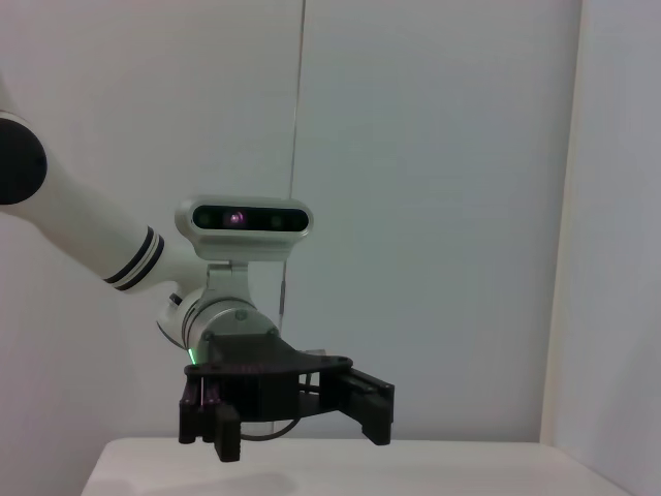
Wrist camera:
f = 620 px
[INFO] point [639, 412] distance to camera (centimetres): 68
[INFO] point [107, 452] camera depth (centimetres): 73
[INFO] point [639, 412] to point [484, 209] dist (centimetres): 30
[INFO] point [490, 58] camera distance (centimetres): 79
